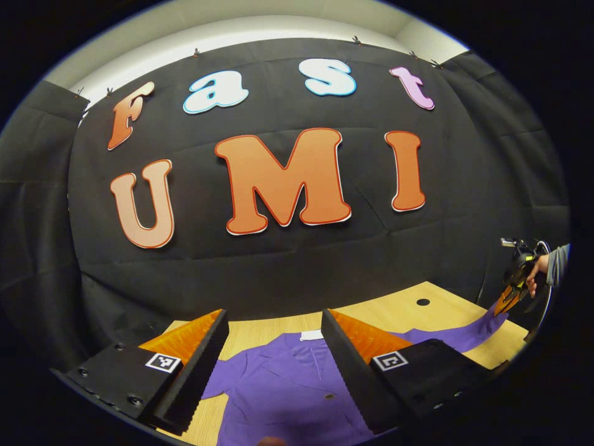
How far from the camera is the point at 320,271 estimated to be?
67.8 cm

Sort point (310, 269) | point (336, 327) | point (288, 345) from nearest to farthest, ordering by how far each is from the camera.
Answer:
point (336, 327), point (288, 345), point (310, 269)

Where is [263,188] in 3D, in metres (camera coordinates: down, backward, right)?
(-0.120, -0.582, -0.098)

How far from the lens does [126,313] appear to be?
0.600 metres

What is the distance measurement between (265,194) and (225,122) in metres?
0.320

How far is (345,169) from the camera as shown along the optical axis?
23.46 inches

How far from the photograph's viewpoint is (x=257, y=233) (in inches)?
24.24

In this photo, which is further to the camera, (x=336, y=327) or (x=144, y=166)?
(x=144, y=166)

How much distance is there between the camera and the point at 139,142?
0.538 m

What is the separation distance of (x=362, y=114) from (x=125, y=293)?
1.312 meters

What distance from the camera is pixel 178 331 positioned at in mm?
93

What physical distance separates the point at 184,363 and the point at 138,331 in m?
1.040

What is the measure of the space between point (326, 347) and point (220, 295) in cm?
44.1

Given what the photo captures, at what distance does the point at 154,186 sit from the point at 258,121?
447 mm

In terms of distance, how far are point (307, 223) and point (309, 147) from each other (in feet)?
0.890

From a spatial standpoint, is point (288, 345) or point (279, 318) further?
point (279, 318)

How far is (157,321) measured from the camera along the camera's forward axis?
0.681m

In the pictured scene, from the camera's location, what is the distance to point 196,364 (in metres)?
0.064

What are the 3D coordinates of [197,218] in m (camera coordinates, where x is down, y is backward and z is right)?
(-0.019, -0.592, -0.327)

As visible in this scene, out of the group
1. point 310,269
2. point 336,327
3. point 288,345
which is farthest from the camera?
point 310,269

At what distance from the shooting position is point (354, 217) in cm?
62.9

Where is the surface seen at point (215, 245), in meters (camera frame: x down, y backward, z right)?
(0.086, -0.616, -0.270)

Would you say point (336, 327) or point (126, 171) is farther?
point (126, 171)
